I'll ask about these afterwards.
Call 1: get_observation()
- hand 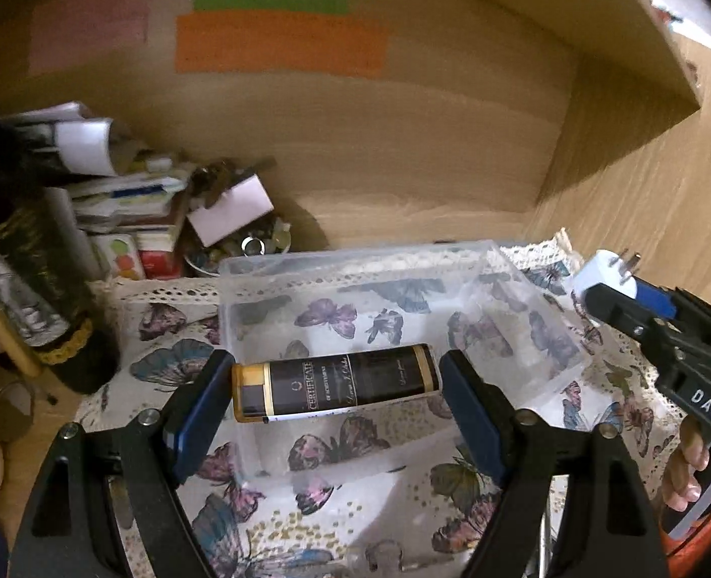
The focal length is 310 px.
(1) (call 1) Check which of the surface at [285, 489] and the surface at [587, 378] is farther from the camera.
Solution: The surface at [587, 378].
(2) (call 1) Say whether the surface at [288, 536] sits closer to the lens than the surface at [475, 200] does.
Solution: Yes.
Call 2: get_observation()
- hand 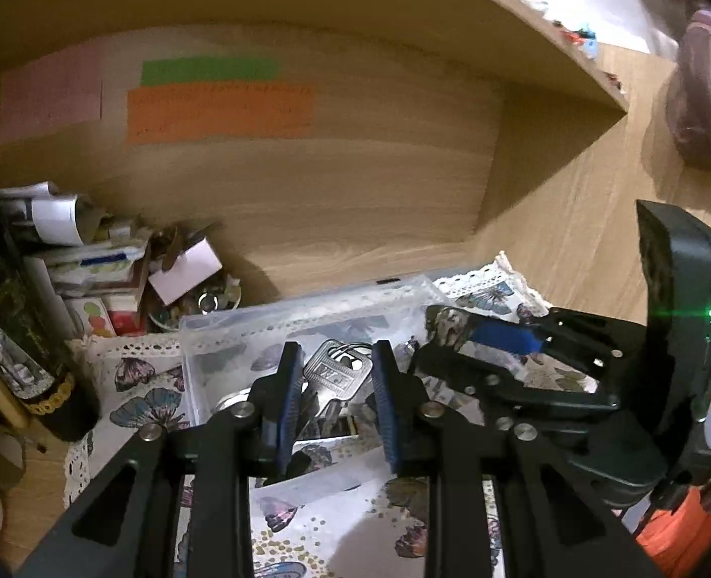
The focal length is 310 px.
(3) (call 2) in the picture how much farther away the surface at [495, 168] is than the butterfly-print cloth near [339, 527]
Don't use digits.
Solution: Twenty-eight centimetres.
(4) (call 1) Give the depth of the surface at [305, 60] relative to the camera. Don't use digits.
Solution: Twenty-four centimetres.
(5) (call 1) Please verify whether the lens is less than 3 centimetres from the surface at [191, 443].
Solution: No.
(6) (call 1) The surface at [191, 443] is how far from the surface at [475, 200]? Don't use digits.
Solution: Forty-five centimetres.
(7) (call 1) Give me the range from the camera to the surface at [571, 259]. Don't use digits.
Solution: Thirty-nine centimetres.
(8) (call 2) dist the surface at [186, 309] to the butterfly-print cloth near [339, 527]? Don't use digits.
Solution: Twenty-four centimetres.
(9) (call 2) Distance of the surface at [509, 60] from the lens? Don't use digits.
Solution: Twenty-four centimetres.
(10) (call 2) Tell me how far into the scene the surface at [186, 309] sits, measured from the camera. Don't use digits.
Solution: Twenty-eight centimetres.
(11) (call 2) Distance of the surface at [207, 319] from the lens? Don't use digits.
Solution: Twenty-four centimetres.
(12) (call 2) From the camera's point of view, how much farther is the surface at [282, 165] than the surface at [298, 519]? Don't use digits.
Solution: Fifteen centimetres.
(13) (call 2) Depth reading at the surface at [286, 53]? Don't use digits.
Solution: Twenty-five centimetres.
